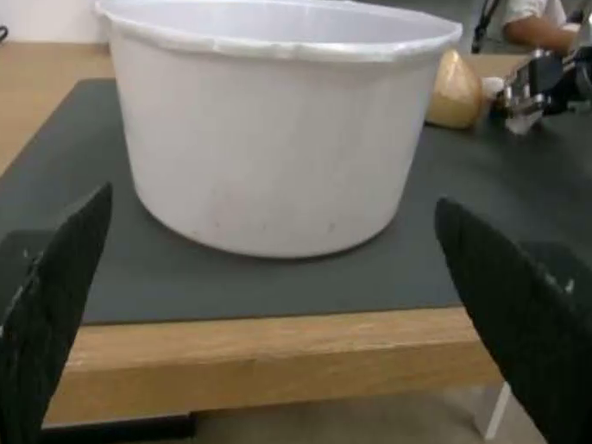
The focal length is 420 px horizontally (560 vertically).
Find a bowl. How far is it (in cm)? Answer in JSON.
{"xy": [275, 115], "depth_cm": 19.7}
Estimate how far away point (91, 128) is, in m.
0.401
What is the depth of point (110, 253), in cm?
24.5
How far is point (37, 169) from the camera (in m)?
0.328
